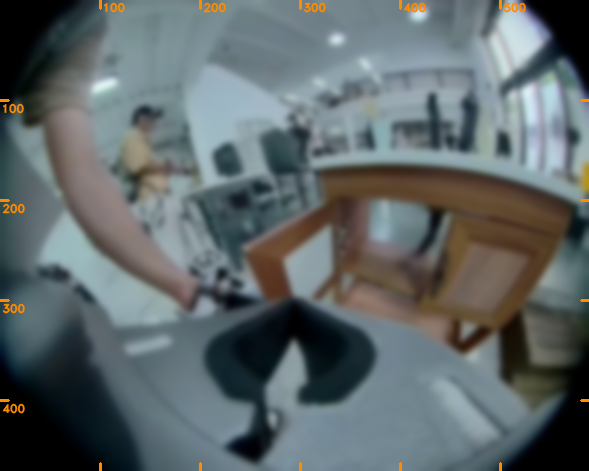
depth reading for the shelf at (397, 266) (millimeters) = 401
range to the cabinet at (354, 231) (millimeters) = 525
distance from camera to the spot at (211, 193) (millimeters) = 912
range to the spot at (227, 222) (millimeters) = 1072
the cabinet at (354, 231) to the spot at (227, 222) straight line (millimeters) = 958
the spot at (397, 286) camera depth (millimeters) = 338
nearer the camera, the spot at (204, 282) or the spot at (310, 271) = spot at (204, 282)
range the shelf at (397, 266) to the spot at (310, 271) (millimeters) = 323
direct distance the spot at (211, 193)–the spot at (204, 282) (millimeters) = 880
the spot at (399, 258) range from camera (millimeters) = 431
